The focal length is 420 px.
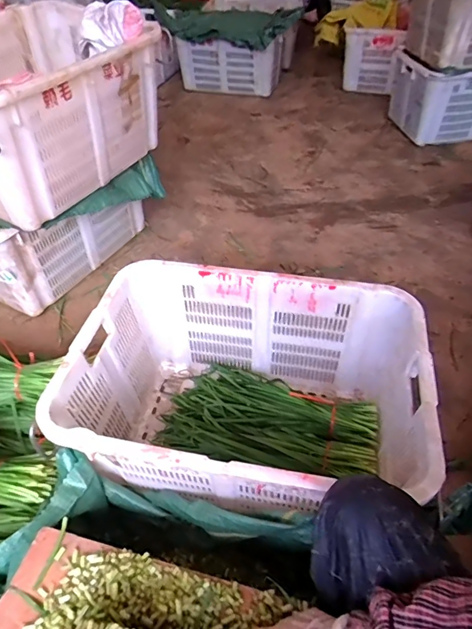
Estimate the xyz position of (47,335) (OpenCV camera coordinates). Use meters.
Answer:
(-0.584, 0.064, 1.305)

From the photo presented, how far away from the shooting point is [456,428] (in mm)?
1048

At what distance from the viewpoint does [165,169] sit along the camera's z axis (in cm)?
195.9

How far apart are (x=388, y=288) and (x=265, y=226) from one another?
83.1 centimetres

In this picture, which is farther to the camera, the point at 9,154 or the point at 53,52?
the point at 53,52

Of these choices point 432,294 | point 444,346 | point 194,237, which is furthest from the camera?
point 194,237

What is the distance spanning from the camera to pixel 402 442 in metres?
0.78

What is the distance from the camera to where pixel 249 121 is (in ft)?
7.44

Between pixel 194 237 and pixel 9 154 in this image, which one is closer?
pixel 9 154

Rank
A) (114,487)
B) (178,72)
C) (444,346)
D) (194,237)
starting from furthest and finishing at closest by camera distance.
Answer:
(178,72), (194,237), (444,346), (114,487)

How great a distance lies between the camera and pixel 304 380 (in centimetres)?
115.2

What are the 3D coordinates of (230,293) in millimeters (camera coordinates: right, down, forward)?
(-14, -49, 1005)

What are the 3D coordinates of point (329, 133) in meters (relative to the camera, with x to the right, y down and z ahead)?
(0.475, -0.922, 2.152)

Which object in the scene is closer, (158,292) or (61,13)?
(158,292)

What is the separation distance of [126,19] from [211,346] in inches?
34.21

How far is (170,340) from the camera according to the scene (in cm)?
115.4

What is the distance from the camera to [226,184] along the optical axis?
186.8cm

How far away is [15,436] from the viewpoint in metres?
0.96

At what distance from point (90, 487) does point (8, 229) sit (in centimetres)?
72.6

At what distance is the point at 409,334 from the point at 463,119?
64.85 inches

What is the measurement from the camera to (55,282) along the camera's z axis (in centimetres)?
136.8

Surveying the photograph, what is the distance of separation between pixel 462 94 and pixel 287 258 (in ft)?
3.93

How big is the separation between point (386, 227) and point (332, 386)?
78.9cm
